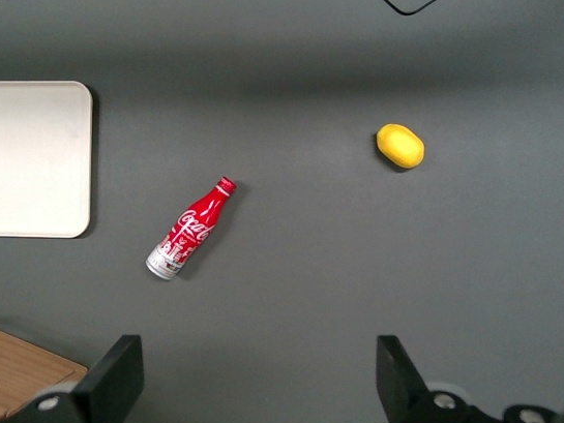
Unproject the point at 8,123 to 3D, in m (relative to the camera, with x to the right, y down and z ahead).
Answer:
(-0.481, -0.155, 0.691)

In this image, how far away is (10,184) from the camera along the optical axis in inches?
27.14

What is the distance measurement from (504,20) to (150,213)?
690 millimetres

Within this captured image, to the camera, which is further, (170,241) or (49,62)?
(49,62)

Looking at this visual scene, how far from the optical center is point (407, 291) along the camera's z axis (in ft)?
2.197

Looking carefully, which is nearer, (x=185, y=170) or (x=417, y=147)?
(x=417, y=147)

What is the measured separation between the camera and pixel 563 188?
665mm

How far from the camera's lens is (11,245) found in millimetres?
688

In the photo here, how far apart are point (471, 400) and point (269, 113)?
0.590 meters

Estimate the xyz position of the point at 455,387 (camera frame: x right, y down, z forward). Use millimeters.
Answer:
(287, 291, 658)

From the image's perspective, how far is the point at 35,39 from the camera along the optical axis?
69.3cm

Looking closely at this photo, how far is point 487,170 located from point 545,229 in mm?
138

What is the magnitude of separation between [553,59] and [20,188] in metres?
0.943

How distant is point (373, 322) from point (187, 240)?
0.336 m

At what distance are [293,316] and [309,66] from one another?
1.403 ft

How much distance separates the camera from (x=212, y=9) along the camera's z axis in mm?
686

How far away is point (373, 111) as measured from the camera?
0.676 m

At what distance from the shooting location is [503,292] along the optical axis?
2.182ft

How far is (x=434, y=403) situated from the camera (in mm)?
95

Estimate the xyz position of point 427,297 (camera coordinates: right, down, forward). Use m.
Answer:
(0.244, 0.144, 0.669)
